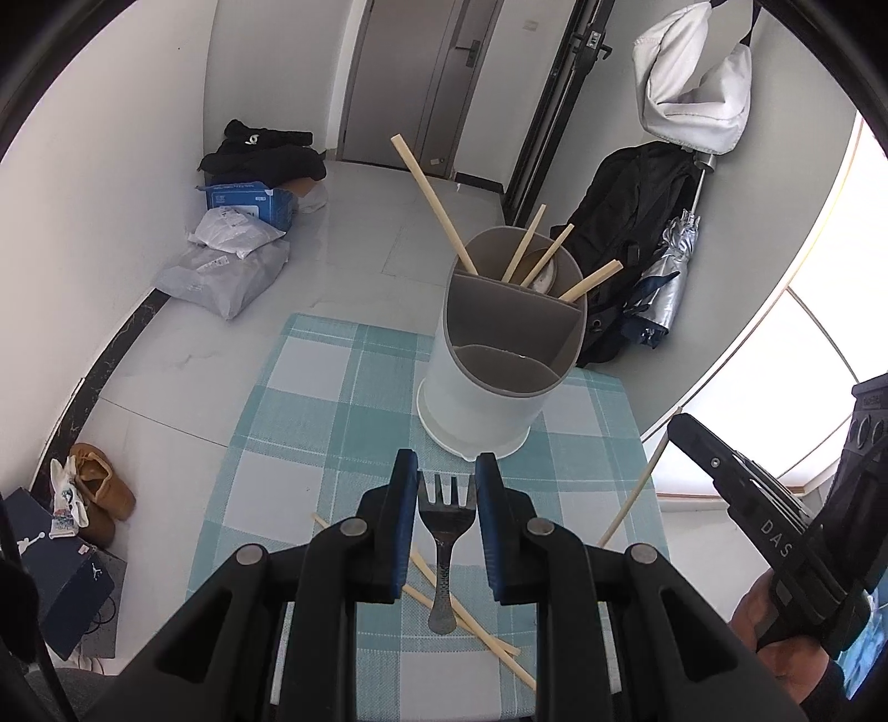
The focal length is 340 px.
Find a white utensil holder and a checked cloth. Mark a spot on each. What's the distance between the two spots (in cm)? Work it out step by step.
White utensil holder: pixel (483, 382), depth ≈ 23.5 cm
Checked cloth: pixel (311, 389), depth ≈ 31.9 cm
Difference across the image ≈ 15.7 cm
Depth difference = 31.9 − 23.5 = 8.4 cm
Straight-line distance = √(difference across the image² + depth difference²) = √(15.7² + 8.4²) = 17.8 cm
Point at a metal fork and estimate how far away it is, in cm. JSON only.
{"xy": [444, 533], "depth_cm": 11.4}
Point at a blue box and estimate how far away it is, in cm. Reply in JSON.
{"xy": [250, 200], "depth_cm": 95.9}
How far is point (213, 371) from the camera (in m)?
0.762
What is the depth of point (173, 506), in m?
0.527
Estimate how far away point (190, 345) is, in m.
0.789
